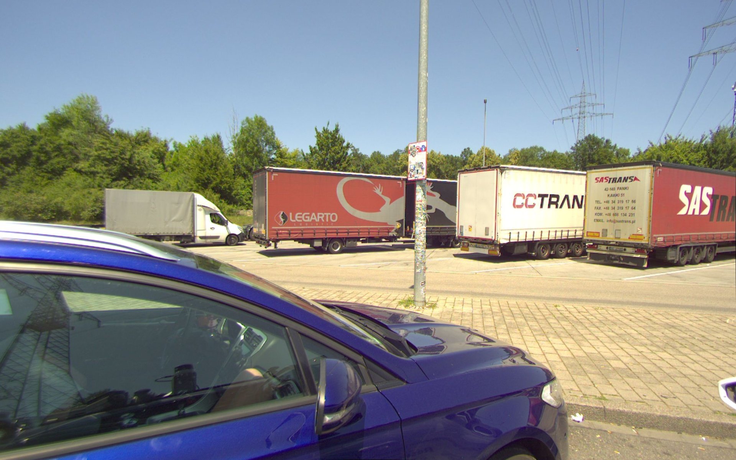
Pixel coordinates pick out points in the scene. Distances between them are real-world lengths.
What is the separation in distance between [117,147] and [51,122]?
15.0 meters

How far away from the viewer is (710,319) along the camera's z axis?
578 centimetres

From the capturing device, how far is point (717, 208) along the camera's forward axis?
1742 centimetres

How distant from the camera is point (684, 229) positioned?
15.8 m

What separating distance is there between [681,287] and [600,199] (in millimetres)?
6488

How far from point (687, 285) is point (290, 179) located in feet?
49.3

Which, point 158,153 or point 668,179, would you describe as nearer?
point 668,179

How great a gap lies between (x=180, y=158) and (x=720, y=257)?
44.8m

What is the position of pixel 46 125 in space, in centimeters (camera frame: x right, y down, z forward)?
(-4229, -1337, 4921)

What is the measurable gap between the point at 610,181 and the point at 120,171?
40.6m

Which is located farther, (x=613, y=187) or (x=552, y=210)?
(x=552, y=210)

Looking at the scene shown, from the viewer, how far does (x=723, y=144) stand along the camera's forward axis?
3554 cm

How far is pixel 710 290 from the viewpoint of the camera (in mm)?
9678

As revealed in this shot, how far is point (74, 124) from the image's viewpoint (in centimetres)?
3924

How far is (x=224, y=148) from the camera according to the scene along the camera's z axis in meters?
45.3

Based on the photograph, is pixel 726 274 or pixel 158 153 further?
pixel 158 153

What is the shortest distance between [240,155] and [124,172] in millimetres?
11071

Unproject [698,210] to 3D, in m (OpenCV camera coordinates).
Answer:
(14.29, -0.94, 16.45)

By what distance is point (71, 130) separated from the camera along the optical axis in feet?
130

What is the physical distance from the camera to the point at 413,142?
6514 millimetres

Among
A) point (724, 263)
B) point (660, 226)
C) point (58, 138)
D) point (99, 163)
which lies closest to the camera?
point (660, 226)

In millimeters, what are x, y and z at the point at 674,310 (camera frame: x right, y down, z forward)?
(5094, 1251, 6338)

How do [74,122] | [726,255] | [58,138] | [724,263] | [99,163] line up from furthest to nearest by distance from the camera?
[58,138] → [74,122] → [99,163] → [726,255] → [724,263]
